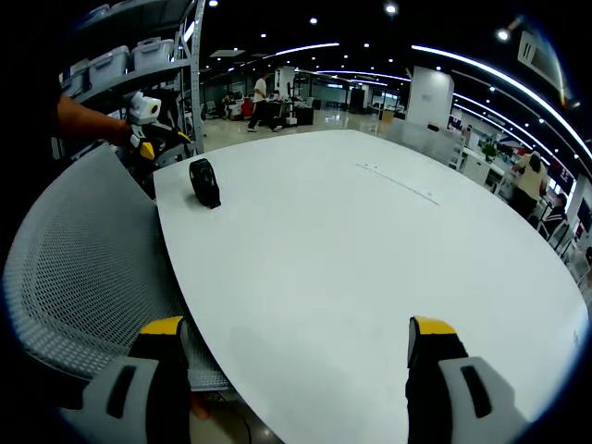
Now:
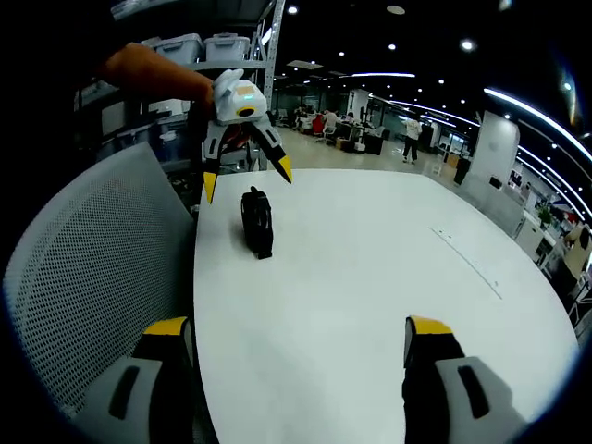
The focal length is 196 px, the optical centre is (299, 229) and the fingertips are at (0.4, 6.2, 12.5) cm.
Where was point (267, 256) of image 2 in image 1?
[218, 205]
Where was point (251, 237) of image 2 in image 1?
[201, 194]
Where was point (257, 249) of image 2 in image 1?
[208, 202]
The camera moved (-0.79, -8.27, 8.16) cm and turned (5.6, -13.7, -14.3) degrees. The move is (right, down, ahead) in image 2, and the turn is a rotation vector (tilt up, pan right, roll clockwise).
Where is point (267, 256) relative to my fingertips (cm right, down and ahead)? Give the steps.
In image 1: (218, 205)
Lens distortion: too large to triangulate
Estimated depth ≈ 32.2 cm
Right of the camera ≈ -5.2 cm
Down from the camera ≈ 4.6 cm
Offset = (right, down, depth) - fingertips = (-5.2, 4.6, 32.2) - (0.4, 6.2, 12.5) = (-5.6, -1.6, 19.7) cm
Between the fingers? no
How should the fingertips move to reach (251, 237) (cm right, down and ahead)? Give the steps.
In image 1: (201, 194)
Lens distortion: too large to triangulate
Estimated depth ≈ 32.1 cm
Right of the camera = (x - centre x) · depth / focal length = (251 - 299) · 32.1 / 196 = -7.9 cm
Down from the camera = (y - centre y) · depth / focal length = (237 - 229) · 32.1 / 196 = 1.3 cm
Offset = (right, down, depth) - fingertips = (-7.9, 1.3, 32.1) - (0.4, 6.2, 12.5) = (-8.3, -4.9, 19.6) cm
Between the fingers? no
